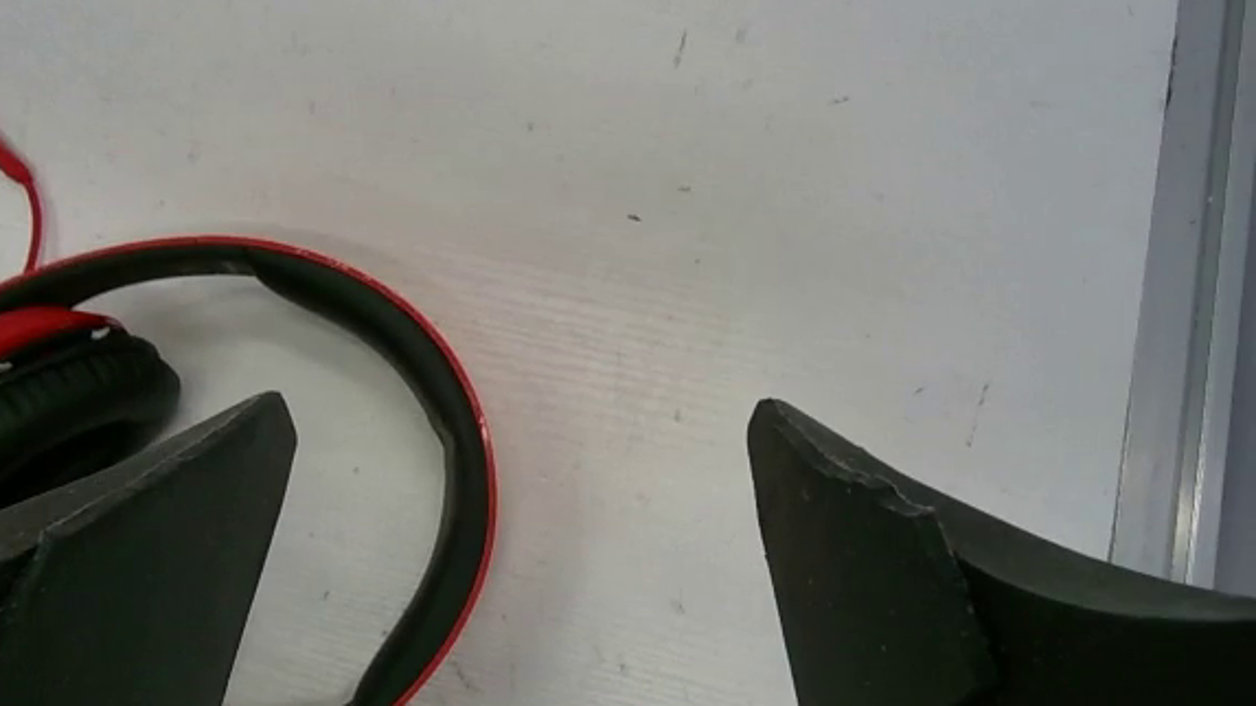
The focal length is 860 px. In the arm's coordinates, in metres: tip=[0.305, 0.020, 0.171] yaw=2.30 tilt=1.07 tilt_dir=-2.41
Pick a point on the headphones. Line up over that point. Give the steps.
Headphones: pixel (20, 393)
Where the gripper would land: (532, 453)
Error right in the picture: about -0.141 m
Error up in the picture: about 0.012 m
Picture right, in the arm's axes = (cos(yaw), sin(yaw)) = (cos(2.30), sin(2.30)) = (-0.666, 0.746)
Picture up, in the arm's axes = (-sin(yaw), cos(yaw)) = (-0.746, -0.666)
Move = error right * picture right + error up * picture up = -0.141 * (-0.666, 0.746) + 0.012 * (-0.746, -0.666) = (0.085, -0.113) m
Goal = tip + move = (0.305, 0.020) + (0.085, -0.113) = (0.390, -0.093) m
Distance to move = sqrt(0.085^2 + (-0.113)^2) = 0.141 m
Lined up to begin with (within 0.02 m)? 0.141 >= 0.02, so no
